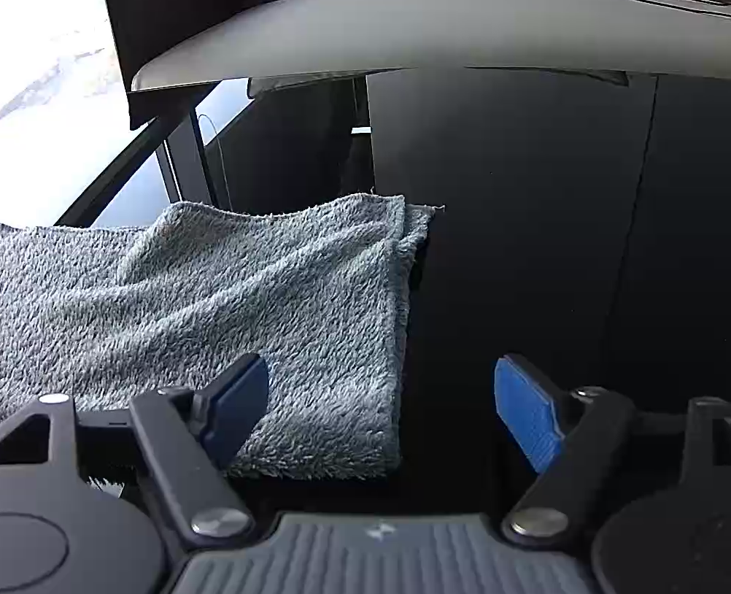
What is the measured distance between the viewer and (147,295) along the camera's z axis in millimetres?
232

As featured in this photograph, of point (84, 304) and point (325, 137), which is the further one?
point (325, 137)

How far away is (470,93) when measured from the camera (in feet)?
1.267

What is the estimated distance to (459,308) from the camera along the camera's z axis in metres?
0.218

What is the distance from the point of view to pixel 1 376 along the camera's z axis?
201 millimetres

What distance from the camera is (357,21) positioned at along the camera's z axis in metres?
0.798

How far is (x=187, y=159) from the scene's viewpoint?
1.147 ft

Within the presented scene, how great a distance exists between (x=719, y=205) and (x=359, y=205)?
0.656 ft

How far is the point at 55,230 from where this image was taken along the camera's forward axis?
0.940ft

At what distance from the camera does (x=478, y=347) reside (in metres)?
0.202

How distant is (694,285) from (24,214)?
40.8 cm

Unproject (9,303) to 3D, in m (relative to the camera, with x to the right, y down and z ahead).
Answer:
(-0.187, 0.008, 0.239)

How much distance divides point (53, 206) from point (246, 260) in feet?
0.605

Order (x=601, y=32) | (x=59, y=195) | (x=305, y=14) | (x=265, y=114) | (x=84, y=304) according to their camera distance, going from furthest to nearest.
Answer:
(x=305, y=14) > (x=601, y=32) > (x=265, y=114) > (x=59, y=195) > (x=84, y=304)

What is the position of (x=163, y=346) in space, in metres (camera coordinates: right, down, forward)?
(-0.080, 0.021, 0.204)

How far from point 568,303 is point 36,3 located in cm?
187.4

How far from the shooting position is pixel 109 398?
0.188m

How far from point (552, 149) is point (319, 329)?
195mm

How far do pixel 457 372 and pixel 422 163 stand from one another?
0.512 ft

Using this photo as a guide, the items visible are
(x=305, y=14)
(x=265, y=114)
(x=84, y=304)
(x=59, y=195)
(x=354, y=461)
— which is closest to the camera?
(x=354, y=461)

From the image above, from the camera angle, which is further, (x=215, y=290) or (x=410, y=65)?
(x=410, y=65)

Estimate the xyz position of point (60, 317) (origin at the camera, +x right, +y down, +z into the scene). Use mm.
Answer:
(-143, 13, 225)

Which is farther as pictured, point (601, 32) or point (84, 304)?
point (601, 32)
